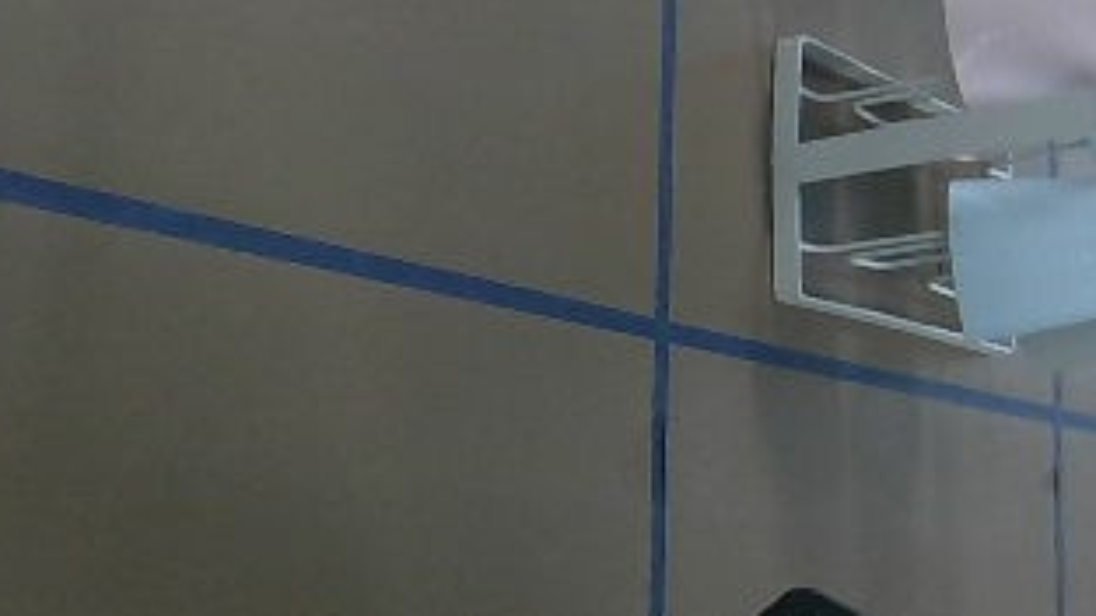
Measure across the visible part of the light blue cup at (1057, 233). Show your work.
Actual size ≈ 6.3 cm
Edges: (1057, 183), (1057, 327)
Size in the image = 327 - 183 = 144 px
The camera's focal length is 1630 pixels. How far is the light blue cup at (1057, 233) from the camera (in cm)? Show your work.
Depth = focal length * actual size / size in the image = 1630 * 6.3 / 144 = 71.3 cm
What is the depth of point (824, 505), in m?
0.80
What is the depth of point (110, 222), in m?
0.52
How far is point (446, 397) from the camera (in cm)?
61.8
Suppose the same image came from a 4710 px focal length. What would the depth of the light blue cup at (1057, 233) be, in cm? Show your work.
Depth = focal length * actual size / size in the image = 4710 * 6.3 / 144 = 206.1 cm
